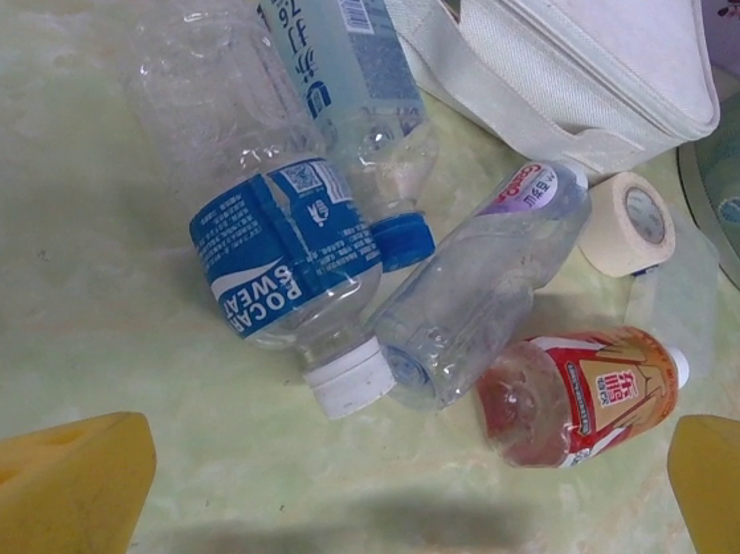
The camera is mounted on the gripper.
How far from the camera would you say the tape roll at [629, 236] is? 33.5 centimetres
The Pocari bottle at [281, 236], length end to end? 16.6 centimetres
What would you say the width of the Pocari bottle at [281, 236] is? 5.7 centimetres
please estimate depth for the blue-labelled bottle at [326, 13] 22.7 centimetres
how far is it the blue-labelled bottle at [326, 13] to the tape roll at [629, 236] 23.0 centimetres
